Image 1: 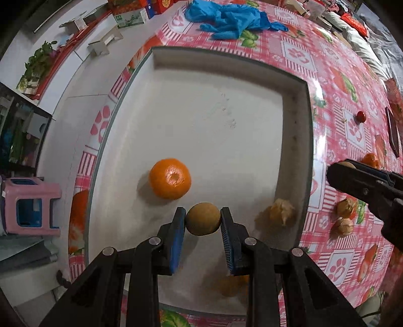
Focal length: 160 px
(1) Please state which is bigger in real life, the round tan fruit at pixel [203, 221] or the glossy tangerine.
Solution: the glossy tangerine
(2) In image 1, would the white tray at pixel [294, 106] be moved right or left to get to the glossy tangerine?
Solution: left
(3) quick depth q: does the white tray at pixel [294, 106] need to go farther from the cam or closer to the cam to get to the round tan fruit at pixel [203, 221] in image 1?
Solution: closer
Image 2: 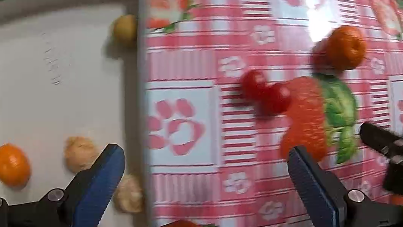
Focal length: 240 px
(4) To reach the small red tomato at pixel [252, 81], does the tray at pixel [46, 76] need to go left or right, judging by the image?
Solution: right
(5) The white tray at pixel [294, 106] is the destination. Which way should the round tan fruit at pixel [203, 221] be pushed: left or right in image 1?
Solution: right
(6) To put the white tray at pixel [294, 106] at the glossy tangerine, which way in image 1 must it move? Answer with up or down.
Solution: down
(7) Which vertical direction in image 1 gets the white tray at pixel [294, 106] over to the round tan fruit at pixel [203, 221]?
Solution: down
